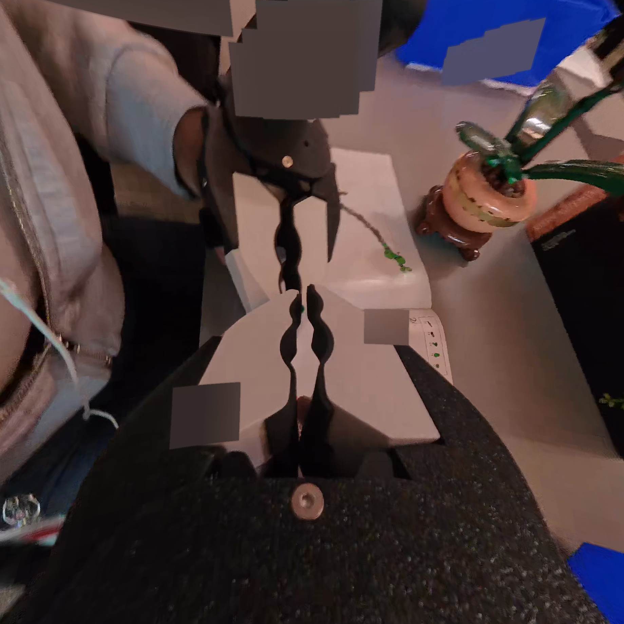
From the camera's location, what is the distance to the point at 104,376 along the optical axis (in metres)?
0.242

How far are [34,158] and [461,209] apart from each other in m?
0.302

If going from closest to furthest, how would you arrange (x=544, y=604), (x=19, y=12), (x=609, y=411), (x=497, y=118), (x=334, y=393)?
(x=544, y=604) < (x=334, y=393) < (x=19, y=12) < (x=609, y=411) < (x=497, y=118)

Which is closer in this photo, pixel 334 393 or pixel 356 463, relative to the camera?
pixel 334 393

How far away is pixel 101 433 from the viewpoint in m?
0.262

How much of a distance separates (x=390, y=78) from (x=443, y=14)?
0.081 m

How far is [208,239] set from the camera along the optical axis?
0.540ft

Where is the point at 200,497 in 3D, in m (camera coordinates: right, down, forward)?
(-0.020, 0.034, 0.049)

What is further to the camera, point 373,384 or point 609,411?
point 609,411

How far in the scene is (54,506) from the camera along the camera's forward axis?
0.246m

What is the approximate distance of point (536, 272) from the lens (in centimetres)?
32.1

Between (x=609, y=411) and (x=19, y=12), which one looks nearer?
(x=19, y=12)

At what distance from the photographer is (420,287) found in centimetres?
27.4

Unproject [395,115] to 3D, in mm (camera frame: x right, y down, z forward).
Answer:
(110, -259, 362)

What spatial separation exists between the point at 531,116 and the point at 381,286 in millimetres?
182

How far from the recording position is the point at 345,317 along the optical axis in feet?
0.342

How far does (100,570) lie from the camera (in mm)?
41

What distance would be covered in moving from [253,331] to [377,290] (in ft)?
0.613

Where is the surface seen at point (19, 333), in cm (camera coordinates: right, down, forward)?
(-15.6, 1.1, 14.4)

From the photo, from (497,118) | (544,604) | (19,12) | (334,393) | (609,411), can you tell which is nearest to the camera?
(544,604)

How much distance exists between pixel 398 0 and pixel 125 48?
0.191 m

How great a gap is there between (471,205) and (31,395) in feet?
1.160

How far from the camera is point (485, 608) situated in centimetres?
3.8
